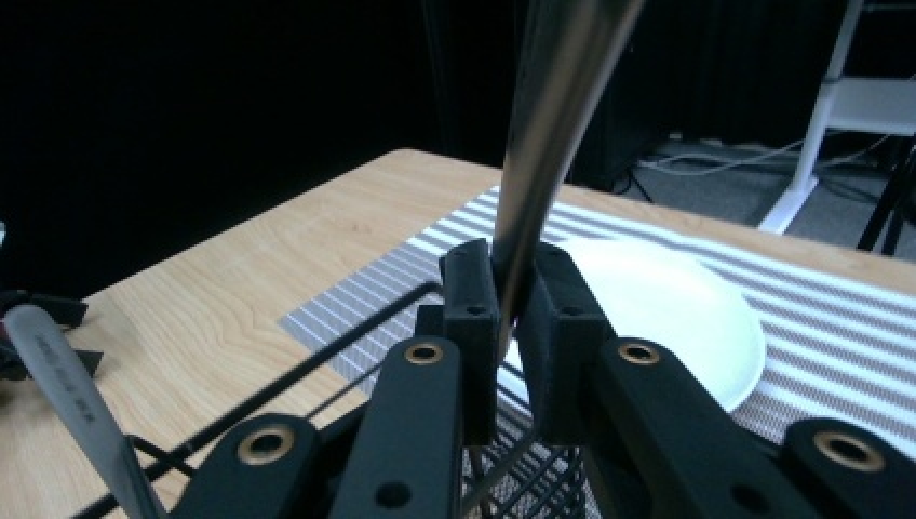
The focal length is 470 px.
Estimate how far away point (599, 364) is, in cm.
7.0
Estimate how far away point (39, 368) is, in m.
0.127
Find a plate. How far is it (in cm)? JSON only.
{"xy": [668, 303], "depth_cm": 35.2}
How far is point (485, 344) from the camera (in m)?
0.077
